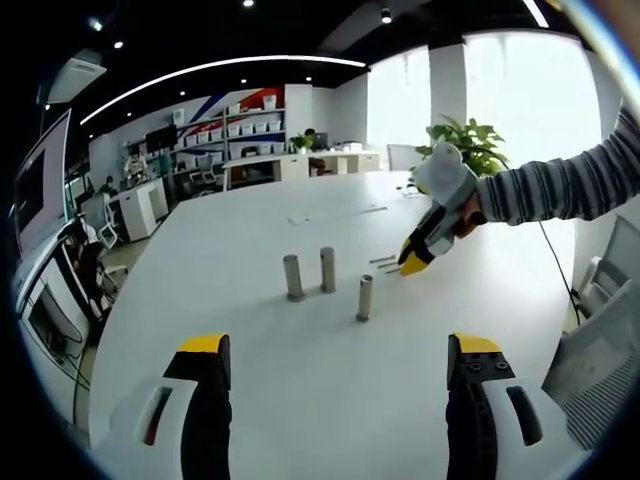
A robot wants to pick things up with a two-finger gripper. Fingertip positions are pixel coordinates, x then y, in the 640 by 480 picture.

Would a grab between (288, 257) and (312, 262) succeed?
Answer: No

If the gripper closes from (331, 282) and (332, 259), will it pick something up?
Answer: Yes

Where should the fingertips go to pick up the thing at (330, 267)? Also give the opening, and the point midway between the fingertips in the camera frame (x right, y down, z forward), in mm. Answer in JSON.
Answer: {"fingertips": [[313, 270], [342, 269]], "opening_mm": 41, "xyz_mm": [-9, 35, 292]}

